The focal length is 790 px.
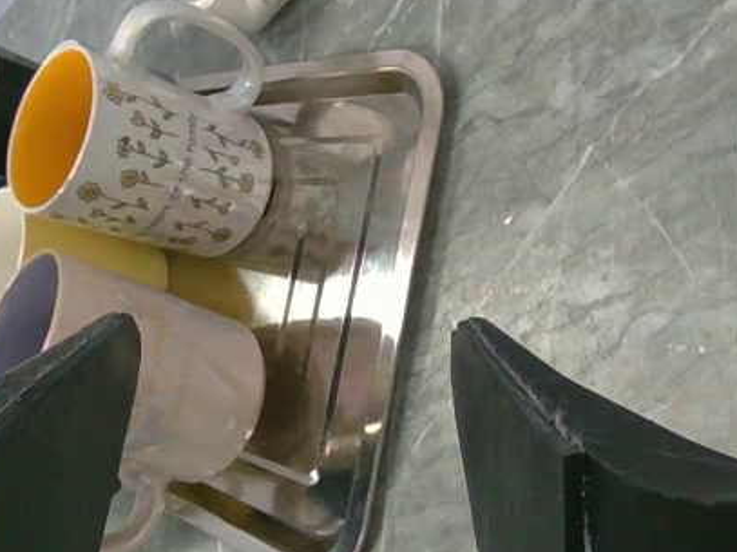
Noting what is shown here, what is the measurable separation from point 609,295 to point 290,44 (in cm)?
25.1

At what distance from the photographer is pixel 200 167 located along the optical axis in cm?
39.9

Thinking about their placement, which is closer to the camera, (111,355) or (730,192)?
(111,355)

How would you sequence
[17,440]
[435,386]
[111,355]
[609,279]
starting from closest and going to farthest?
[17,440], [111,355], [609,279], [435,386]

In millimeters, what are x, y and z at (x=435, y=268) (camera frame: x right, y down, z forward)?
(30, -4, 362)

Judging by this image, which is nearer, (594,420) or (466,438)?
(594,420)

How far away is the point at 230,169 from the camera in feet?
1.356

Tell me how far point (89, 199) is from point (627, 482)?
0.339 meters

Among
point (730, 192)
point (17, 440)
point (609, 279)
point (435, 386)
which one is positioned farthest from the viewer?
point (435, 386)

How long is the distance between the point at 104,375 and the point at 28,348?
270 millimetres

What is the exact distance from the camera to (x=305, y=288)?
413 millimetres

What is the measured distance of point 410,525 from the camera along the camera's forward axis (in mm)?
348

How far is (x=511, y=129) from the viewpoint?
0.348 m

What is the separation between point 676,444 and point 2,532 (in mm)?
77

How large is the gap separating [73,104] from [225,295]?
0.136m

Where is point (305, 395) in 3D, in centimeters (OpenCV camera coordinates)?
(-3.3, 6.0, 39.9)

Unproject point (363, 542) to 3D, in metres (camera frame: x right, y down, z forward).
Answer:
(-0.003, 0.117, 0.352)

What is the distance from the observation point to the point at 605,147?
1.039ft

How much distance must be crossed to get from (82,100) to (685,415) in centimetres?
32.5

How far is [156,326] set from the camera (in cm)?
35.8

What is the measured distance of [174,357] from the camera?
1.182 ft

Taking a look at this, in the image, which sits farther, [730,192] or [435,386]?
[435,386]

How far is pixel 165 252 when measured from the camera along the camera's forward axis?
49.7cm
